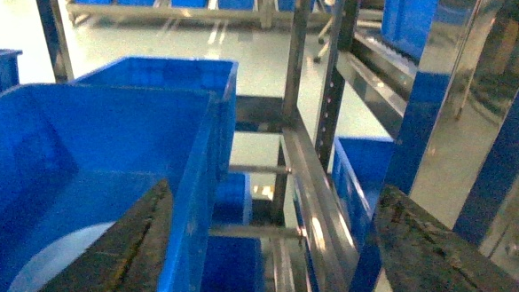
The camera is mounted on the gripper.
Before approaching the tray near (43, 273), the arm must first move 25.0 centimetres to the left and 31.3 centimetres down.
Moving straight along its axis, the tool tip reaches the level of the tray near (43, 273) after 19.1 centimetres.
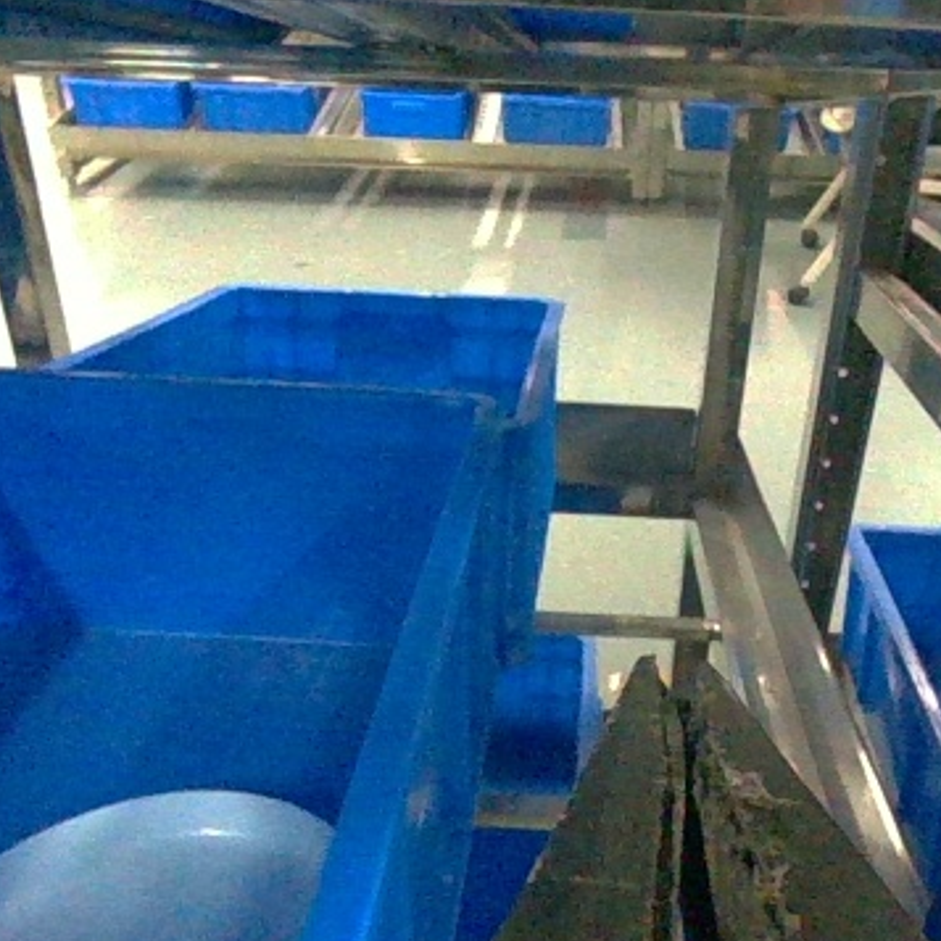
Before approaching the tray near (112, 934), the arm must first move 20.0 centimetres to the left and 31.5 centimetres down.
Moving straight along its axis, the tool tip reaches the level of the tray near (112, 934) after 19.2 centimetres.
